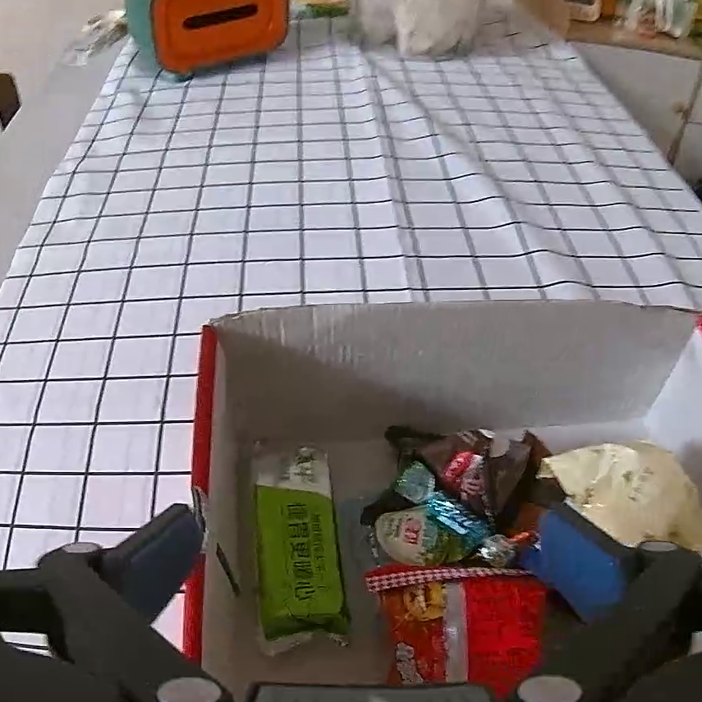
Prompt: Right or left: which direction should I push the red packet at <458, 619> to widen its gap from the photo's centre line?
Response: right

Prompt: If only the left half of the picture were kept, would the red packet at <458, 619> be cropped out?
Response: yes

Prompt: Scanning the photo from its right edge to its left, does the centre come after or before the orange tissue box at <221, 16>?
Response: before

